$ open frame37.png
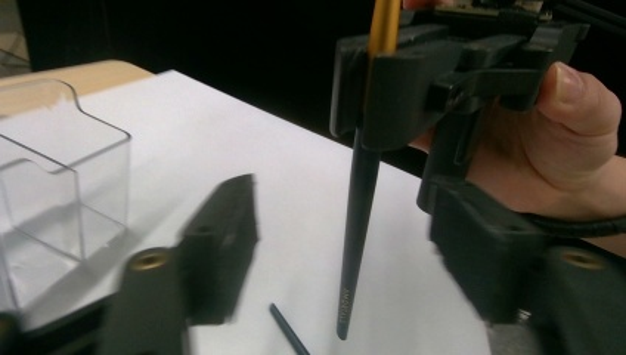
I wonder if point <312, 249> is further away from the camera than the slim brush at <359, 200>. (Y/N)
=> Y
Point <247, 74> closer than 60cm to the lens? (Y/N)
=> N
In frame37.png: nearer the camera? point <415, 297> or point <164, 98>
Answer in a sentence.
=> Point <415, 297> is closest.
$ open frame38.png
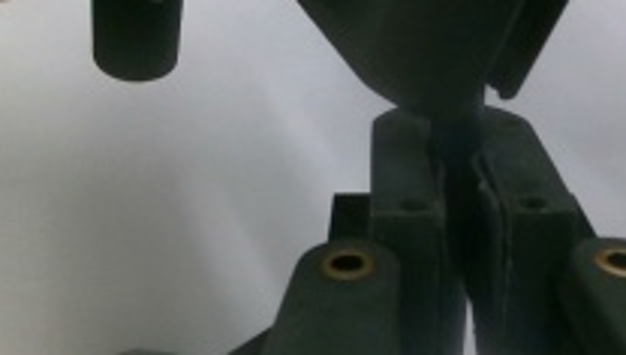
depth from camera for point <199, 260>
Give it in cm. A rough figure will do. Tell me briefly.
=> About 25cm.
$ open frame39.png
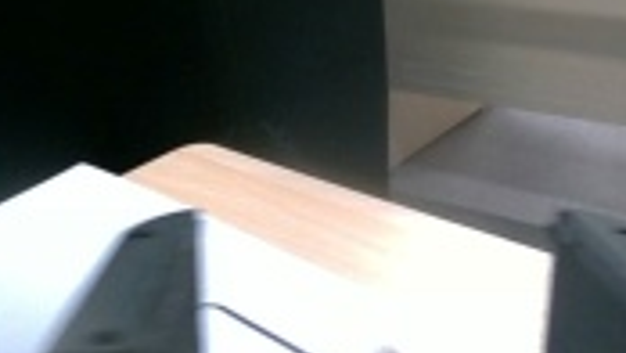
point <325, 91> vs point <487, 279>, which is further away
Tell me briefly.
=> Farther: point <325, 91>
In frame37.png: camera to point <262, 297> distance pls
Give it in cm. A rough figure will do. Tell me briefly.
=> Close to 24cm.
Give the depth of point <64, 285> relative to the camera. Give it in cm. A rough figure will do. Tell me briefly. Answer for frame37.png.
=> 20cm from the camera.
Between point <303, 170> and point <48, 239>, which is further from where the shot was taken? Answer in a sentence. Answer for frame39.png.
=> Point <303, 170> is further away.
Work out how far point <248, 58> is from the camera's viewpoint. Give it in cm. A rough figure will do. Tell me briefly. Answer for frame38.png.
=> Depth: 33cm.
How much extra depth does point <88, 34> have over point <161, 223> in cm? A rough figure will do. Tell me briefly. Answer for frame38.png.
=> 11cm.
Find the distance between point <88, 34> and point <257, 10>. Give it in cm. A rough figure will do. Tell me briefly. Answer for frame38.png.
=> 10cm
